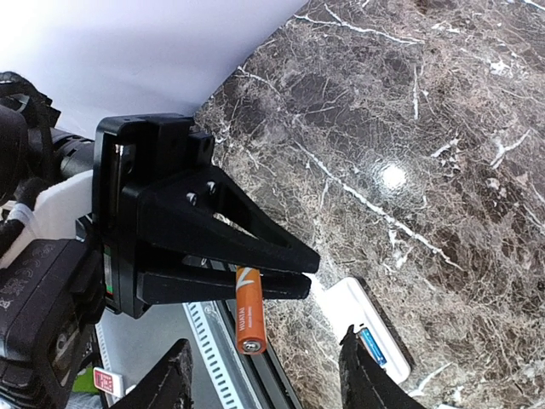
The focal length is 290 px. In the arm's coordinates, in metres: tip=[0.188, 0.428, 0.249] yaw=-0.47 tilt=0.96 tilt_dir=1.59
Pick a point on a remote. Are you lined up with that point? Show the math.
Remote: pixel (341, 308)
Going straight down, the gripper lands at: (265, 353)
Gap right in the image ≈ -0.050 m (measured in the arm's xy plane; from this camera angle, the point appears right of the landing spot)
Gap up in the image ≈ 0.015 m
Image right, in the arm's axes = (cos(yaw), sin(yaw)) = (cos(-0.47), sin(-0.47)) = (0.892, -0.453)
Image up, in the arm's axes = (-sin(yaw), cos(yaw)) = (0.453, 0.892)
Move = gap right * image right + gap up * image up = -0.050 * (0.892, -0.453) + 0.015 * (0.453, 0.892) = (-0.038, 0.036) m
Goal = tip + move = (0.188, 0.428) + (-0.038, 0.036) = (0.150, 0.464) m
Length of the move = sqrt((-0.038)^2 + 0.036^2) = 0.052 m
Lined up (within 0.02 m)? 0.052 >= 0.02, so no
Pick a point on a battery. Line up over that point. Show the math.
Battery: pixel (249, 322)
Going straight down, the gripper lands at: (265, 353)
Gap right in the image ≈ -0.004 m
Gap up in the image ≈ 0.012 m
Image right, in the arm's axes = (cos(yaw), sin(yaw)) = (cos(-0.47), sin(-0.47)) = (0.892, -0.453)
Image up, in the arm's axes = (-sin(yaw), cos(yaw)) = (0.453, 0.892)
Move = gap right * image right + gap up * image up = -0.004 * (0.892, -0.453) + 0.012 * (0.453, 0.892) = (0.002, 0.013) m
Goal = tip + move = (0.188, 0.428) + (0.002, 0.013) = (0.190, 0.441) m
Length of the move = sqrt(0.002^2 + 0.013^2) = 0.013 m
Lined up to begin with (within 0.02 m)? 0.013 < 0.02, so yes
